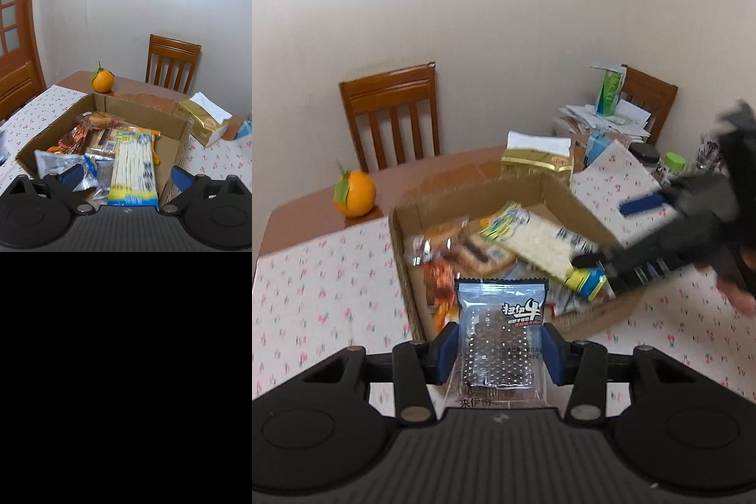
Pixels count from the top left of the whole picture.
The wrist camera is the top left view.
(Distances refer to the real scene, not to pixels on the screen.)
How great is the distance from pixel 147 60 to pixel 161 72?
6.82 inches

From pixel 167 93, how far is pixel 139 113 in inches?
9.22

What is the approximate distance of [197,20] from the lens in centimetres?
74.1

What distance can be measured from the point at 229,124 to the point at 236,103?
83.7 cm

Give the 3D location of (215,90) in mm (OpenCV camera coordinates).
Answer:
(742, -300, 1012)

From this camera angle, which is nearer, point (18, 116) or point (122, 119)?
point (122, 119)

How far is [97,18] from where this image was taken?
105.2 cm

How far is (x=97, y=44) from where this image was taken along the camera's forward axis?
1239 mm

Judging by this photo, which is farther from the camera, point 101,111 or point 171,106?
point 171,106

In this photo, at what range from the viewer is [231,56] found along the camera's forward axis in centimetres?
77.8

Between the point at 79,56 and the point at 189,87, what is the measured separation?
1184 mm

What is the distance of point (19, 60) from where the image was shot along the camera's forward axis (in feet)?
4.542

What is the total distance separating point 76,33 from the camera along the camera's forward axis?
1.234m

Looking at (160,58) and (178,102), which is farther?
(160,58)

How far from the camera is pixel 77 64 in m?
1.502

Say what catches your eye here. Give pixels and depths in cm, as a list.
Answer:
- gold tissue pack [202, 122]: 31.6 cm
- long yellow-and-blue fish-strip packet [133, 165]: 22.9 cm
- box [179, 124]: 30.6 cm
- orange [102, 80]: 46.6 cm

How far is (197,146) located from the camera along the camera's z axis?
1.094 feet

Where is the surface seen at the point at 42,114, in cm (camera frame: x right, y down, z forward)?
(-27.2, -3.8, 41.2)
